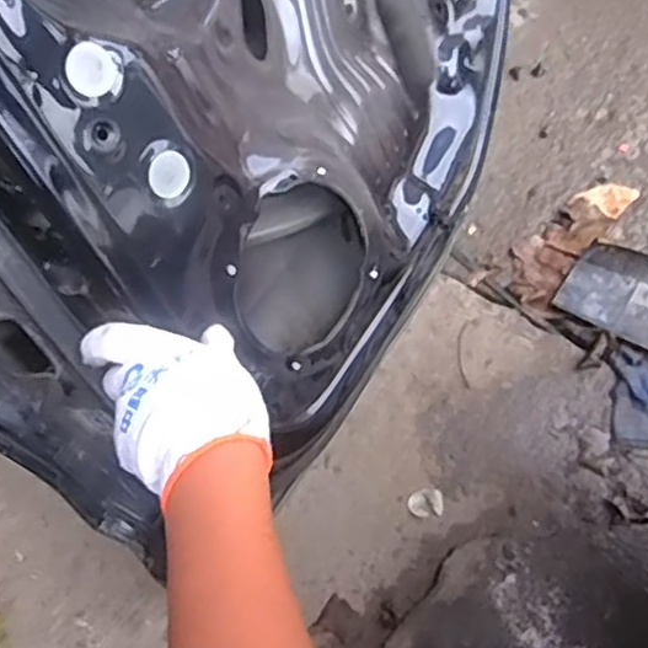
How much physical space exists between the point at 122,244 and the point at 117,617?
0.398 meters

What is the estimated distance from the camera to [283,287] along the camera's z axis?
74.7cm

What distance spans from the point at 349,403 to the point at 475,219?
318 mm

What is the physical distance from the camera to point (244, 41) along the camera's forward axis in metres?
0.576

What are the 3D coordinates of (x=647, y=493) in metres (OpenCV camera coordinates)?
(0.325, 0.172, 0.779)

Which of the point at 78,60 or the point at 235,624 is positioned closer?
the point at 235,624

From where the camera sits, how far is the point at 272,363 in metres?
0.600

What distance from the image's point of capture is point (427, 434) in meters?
0.803

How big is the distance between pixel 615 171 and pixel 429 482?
0.482 metres

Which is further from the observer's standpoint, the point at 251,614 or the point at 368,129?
the point at 368,129

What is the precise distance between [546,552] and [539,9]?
776 mm

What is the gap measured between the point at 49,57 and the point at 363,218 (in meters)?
0.294

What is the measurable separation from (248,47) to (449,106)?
279 millimetres

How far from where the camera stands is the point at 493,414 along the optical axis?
816mm

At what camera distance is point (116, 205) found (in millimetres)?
478

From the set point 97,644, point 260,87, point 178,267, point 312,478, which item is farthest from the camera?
point 312,478

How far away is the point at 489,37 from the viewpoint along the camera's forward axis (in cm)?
82.0

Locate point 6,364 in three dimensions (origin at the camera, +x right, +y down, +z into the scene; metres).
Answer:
(-0.233, 0.030, 0.545)

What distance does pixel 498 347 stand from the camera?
855mm

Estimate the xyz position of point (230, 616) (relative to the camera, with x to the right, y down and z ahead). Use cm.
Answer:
(-4.4, 13.8, 35.1)

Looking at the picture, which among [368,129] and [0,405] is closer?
[0,405]

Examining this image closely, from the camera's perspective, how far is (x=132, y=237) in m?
0.486

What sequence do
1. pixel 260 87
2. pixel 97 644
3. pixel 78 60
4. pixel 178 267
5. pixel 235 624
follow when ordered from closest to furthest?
pixel 235 624
pixel 78 60
pixel 178 267
pixel 260 87
pixel 97 644
